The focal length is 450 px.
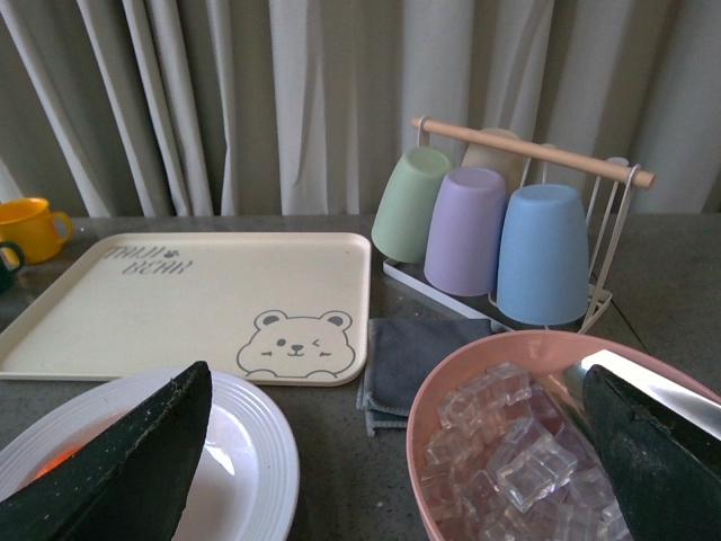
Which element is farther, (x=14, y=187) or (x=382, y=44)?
(x=14, y=187)

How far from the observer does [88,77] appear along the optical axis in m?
0.606

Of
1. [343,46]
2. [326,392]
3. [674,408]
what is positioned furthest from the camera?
[343,46]

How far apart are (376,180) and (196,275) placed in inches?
11.63

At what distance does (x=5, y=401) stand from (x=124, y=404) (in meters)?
0.138

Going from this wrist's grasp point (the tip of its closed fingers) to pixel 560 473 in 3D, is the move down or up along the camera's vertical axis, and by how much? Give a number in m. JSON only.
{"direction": "down", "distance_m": 0.094}

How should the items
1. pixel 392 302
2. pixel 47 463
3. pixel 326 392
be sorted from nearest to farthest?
1. pixel 47 463
2. pixel 326 392
3. pixel 392 302

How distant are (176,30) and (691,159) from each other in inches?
27.94

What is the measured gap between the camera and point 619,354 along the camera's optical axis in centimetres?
29.6

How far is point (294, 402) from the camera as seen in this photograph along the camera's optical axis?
0.389 metres

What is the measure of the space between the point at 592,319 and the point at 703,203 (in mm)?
380

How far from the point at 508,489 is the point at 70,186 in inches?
29.46

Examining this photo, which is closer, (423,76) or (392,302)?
(392,302)

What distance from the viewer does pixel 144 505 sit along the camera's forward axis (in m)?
0.075

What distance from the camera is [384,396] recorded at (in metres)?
0.378

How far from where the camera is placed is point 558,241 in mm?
350

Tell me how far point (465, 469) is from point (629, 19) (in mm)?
547

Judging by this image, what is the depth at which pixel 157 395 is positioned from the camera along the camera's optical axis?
8.5cm

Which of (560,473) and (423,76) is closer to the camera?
(560,473)

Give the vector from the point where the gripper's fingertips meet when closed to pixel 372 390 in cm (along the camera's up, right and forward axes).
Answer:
(-7.5, 0.2, 28.2)

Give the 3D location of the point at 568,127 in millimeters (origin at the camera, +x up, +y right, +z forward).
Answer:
(201, 282, 606)

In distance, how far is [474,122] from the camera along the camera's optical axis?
602 mm

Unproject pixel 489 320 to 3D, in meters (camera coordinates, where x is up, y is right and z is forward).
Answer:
(-0.044, 0.128, 0.445)

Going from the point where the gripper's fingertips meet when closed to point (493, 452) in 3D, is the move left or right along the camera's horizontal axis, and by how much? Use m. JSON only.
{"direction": "right", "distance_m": 0.077}

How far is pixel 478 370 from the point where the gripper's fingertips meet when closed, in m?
0.229

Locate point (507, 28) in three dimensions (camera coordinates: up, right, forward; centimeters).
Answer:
(29.4, 17.4, 52.9)

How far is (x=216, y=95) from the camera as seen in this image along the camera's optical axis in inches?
23.79
